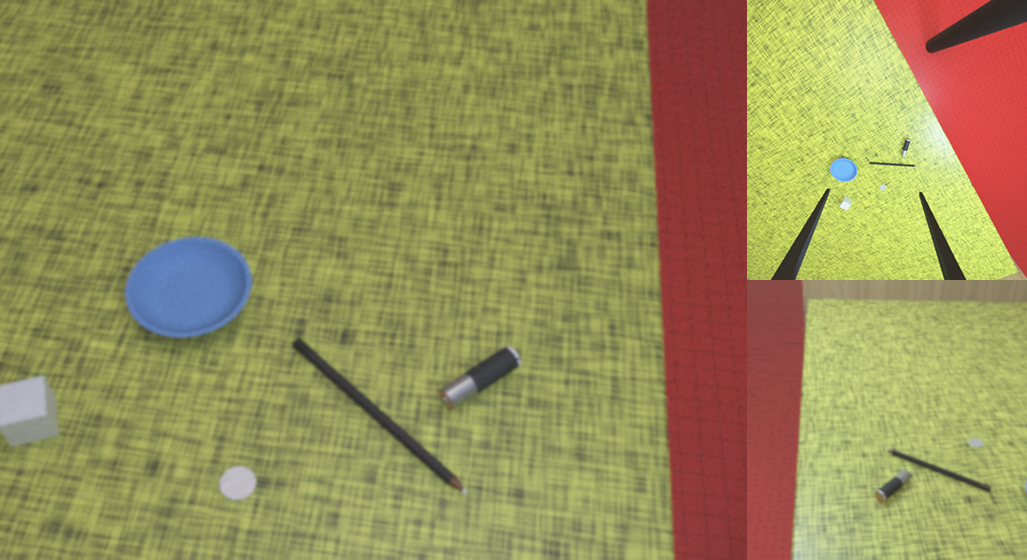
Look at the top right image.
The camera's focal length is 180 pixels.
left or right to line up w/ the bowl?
left

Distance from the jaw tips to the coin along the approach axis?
11.4 inches

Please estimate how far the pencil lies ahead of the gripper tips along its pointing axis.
11.2 inches

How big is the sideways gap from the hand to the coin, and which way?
right: 0.6 inches

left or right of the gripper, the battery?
right

